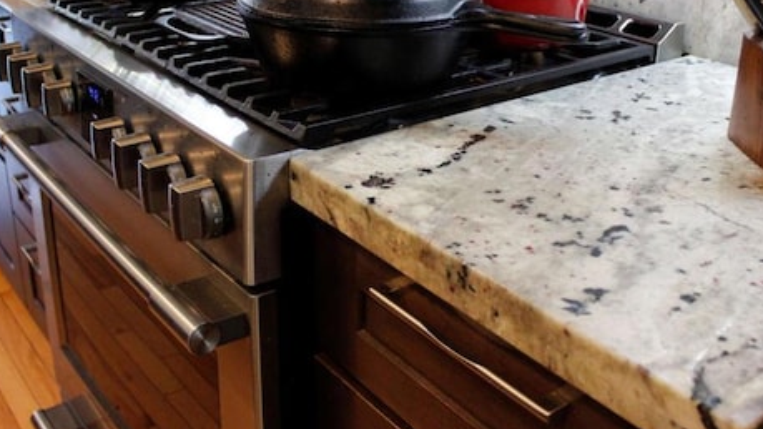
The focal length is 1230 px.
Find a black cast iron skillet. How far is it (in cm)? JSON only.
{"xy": [373, 22], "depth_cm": 136.7}
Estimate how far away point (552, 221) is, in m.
1.182
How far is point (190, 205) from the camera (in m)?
1.338
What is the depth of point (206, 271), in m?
1.425
